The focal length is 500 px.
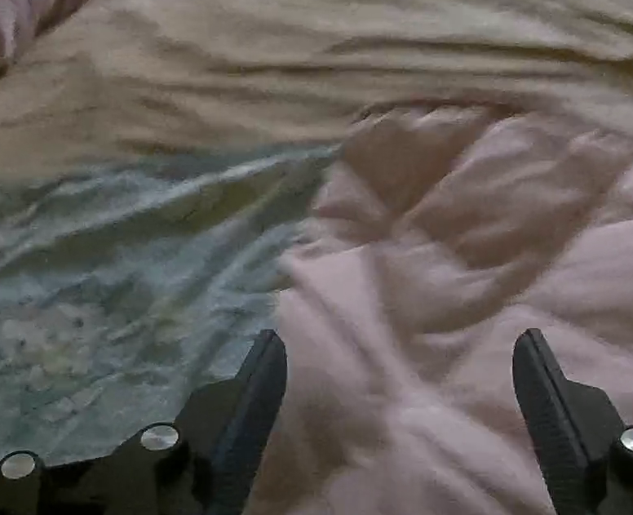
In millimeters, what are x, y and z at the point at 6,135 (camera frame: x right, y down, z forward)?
(-363, -128, 487)

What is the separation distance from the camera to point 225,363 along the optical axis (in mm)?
270

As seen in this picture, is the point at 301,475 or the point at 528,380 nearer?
the point at 528,380

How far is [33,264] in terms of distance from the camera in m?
0.345

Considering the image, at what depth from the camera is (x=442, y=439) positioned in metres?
0.141

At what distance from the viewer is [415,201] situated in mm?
218

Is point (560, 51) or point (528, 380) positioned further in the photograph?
point (560, 51)

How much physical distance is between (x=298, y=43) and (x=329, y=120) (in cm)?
17.1

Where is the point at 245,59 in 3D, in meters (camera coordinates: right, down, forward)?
(-0.081, -0.210, 0.508)

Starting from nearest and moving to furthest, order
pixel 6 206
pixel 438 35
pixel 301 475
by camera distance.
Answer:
pixel 301 475 < pixel 6 206 < pixel 438 35

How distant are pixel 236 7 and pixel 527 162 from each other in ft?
1.828

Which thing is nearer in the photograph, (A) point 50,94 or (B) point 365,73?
(B) point 365,73

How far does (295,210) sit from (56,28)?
2.226 feet

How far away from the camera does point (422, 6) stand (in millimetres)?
559

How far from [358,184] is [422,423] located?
12.7 cm

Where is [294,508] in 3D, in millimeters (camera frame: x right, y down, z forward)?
(-9, 72, 132)

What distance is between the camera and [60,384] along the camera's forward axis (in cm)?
27.7

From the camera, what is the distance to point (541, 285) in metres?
0.174

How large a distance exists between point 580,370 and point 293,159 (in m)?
0.260

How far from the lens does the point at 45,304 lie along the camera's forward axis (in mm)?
319

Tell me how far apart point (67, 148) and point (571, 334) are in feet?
1.490

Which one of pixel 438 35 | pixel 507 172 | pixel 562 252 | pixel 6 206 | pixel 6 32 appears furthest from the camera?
pixel 6 32

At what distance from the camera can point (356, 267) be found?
0.199 metres
